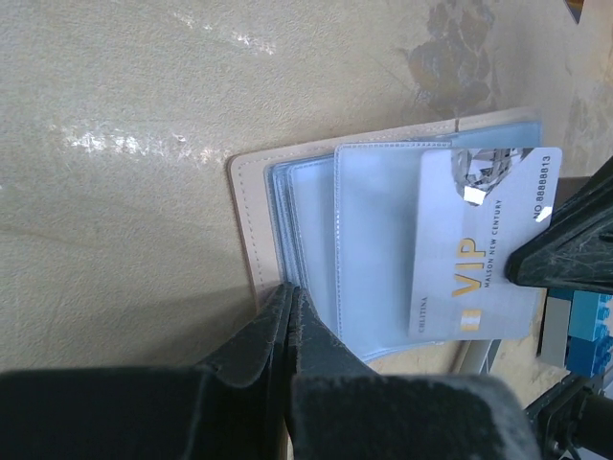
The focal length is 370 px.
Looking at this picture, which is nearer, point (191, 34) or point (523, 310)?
point (191, 34)

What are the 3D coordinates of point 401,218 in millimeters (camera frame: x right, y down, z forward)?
(36, -6, 151)

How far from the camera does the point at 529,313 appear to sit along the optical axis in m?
0.164

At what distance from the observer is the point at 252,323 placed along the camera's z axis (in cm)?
10.3

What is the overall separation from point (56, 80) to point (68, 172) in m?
0.024

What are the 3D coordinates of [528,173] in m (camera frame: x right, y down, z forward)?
(0.083, -0.023, 0.142)

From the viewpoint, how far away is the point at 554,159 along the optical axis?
0.140 meters

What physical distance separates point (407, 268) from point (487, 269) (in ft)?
0.108

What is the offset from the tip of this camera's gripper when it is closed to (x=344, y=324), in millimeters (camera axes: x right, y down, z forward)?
(22, 15, 11)

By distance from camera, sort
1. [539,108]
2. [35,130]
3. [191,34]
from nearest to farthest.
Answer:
[35,130] → [191,34] → [539,108]

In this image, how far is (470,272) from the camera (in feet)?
0.510

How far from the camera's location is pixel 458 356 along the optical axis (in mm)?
252

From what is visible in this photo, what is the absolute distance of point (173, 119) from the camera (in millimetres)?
117

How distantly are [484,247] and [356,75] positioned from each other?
9.1 centimetres

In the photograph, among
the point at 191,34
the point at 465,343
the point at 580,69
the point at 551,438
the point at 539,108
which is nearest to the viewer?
the point at 191,34

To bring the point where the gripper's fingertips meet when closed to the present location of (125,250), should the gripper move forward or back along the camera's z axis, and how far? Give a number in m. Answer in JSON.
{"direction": "back", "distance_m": 0.035}

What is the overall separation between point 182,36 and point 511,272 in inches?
5.89

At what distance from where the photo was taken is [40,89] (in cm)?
9.6

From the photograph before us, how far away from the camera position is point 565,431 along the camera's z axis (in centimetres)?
40.6

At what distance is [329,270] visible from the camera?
15.2 centimetres

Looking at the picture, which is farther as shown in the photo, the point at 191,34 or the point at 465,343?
the point at 465,343

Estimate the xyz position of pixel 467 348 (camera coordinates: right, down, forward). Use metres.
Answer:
(0.104, 0.077, 0.248)

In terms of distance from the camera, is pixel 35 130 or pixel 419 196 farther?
pixel 419 196

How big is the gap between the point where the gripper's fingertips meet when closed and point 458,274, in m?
0.070

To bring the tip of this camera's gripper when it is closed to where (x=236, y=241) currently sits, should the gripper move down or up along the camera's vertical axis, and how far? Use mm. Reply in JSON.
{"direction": "up", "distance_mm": 22}

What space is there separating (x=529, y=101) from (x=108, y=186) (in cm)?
28.5

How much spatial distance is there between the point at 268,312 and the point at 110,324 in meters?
0.049
